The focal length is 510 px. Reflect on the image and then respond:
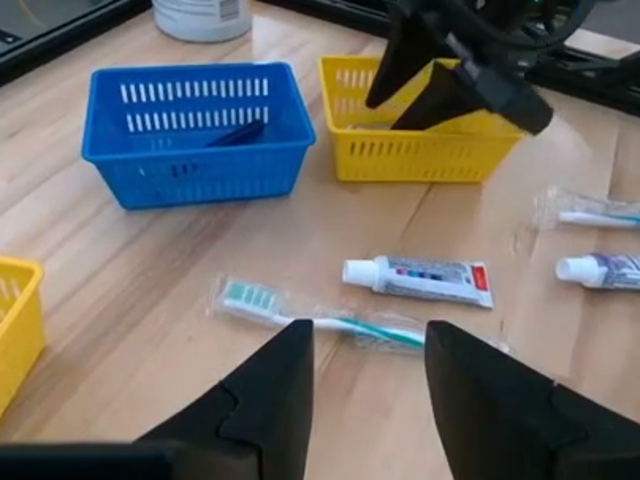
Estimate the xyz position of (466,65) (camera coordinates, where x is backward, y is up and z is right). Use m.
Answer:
(-0.322, 0.108, 0.091)

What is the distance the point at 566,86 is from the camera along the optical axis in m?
0.545

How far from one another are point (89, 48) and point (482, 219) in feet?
1.394

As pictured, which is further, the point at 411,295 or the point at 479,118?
the point at 479,118

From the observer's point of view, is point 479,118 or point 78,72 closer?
point 479,118

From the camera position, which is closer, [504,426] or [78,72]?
[504,426]

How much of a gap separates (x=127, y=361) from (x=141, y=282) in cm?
5.8

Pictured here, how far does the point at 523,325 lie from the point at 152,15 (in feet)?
1.702

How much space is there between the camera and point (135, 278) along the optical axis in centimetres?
33.3

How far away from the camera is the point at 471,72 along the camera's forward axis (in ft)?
1.043

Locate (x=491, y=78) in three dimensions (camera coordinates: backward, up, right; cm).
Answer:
(-30.9, 9.7, 10.3)

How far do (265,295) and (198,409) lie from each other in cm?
25.0

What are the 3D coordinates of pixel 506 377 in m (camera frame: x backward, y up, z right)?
(-0.075, -0.021, 0.028)

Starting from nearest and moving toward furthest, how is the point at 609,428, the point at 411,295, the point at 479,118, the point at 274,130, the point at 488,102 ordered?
1. the point at 609,428
2. the point at 488,102
3. the point at 411,295
4. the point at 479,118
5. the point at 274,130

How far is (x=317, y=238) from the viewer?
0.371 m

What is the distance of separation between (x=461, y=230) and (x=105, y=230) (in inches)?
10.21

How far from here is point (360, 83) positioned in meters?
0.456

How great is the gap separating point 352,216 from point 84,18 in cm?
37.7

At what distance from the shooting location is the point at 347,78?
45.2cm

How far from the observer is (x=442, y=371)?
92 mm

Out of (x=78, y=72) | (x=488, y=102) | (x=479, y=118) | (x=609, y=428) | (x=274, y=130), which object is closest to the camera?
(x=609, y=428)

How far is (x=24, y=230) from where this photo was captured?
35.4 cm

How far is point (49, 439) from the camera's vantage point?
0.845 ft
